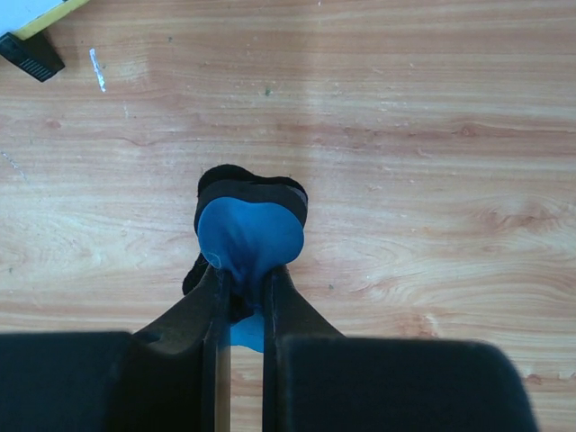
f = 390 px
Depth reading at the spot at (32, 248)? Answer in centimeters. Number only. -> 26.8
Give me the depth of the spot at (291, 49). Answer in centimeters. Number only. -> 22.7
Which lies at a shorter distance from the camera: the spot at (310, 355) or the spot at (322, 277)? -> spot at (310, 355)
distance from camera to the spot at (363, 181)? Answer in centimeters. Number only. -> 24.7
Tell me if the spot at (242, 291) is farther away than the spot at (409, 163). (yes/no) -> no
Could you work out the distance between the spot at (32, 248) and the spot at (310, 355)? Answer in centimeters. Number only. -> 29.8
